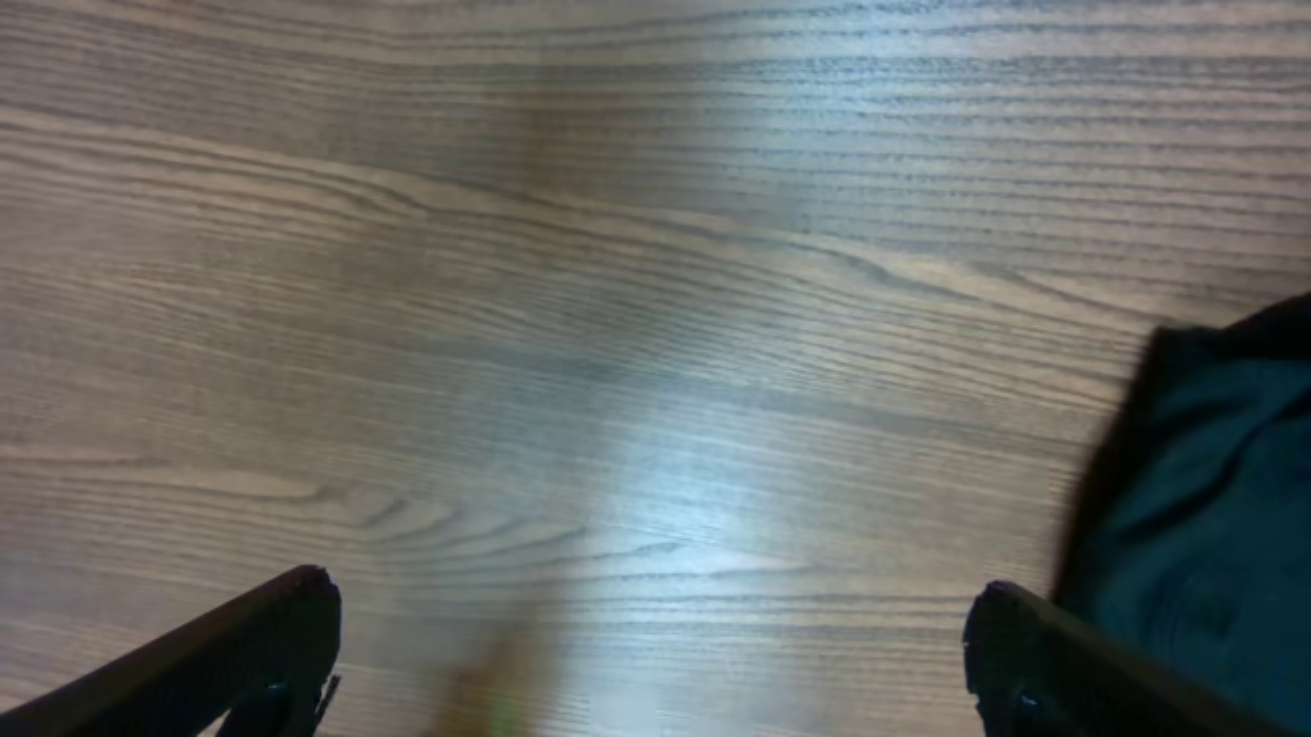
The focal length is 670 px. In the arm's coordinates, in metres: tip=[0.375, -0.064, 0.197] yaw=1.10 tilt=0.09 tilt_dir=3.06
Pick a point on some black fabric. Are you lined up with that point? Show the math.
Black fabric: at (1185, 582)
Where the gripper would land: (672, 272)
Gap right in the picture ≈ 0.234 m
Gap up in the picture ≈ -0.128 m
Picture right, in the arm's axes = (cos(yaw), sin(yaw)) = (cos(1.10), sin(1.10)) = (0.454, 0.891)
Picture up, in the arm's axes = (-sin(yaw), cos(yaw)) = (-0.891, 0.454)
Move = gap right × picture right + gap up × picture up = 0.234 × (0.454, 0.891) + (-0.128) × (-0.891, 0.454) = (0.220, 0.150) m
New position = tip + move = (0.375, -0.064) + (0.220, 0.150) = (0.595, 0.086) m
Length of the move = √(0.220² + 0.150²) = 0.266 m
Lined up (within 0.02 m)? 0.266 ≥ 0.02, so no
